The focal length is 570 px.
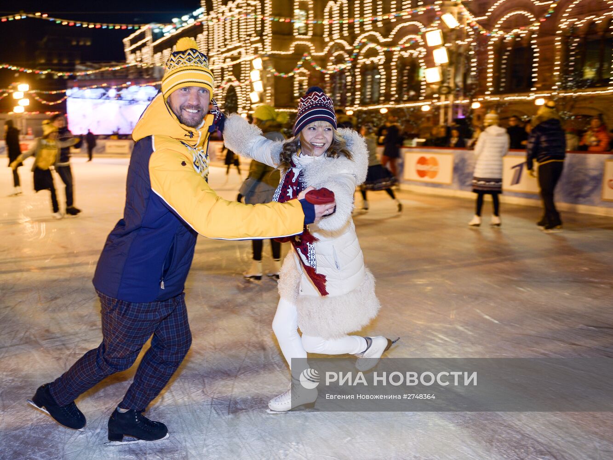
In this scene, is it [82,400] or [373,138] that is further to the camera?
[373,138]

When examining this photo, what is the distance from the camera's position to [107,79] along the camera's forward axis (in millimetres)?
40781

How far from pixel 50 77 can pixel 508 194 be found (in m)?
50.9

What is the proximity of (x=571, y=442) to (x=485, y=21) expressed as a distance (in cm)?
1838

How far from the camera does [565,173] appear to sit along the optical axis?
9.47 meters

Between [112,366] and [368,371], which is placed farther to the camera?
[368,371]

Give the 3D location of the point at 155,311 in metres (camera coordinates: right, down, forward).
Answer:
(-0.59, 0.32, 2.21)

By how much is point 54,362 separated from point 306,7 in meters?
28.9

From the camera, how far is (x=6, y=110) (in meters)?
45.4

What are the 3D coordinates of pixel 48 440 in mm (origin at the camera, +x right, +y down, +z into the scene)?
(-1125, 921, 2482)

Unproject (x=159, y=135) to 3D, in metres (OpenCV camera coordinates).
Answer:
(-0.53, -0.34, 2.07)

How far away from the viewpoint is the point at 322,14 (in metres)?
28.4

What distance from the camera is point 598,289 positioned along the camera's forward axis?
16.0ft

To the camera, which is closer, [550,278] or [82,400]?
[82,400]

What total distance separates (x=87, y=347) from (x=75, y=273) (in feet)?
6.69

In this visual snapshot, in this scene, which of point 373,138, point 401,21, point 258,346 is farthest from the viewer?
point 401,21

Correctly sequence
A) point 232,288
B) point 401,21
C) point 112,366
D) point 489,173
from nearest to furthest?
1. point 112,366
2. point 232,288
3. point 489,173
4. point 401,21

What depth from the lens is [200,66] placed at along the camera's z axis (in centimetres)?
217

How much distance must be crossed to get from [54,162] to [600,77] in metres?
14.3

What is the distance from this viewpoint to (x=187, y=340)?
94.4 inches

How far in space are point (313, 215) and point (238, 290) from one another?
3.12 metres

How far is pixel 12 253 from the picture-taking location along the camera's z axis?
20.5ft

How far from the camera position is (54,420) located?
2646 mm
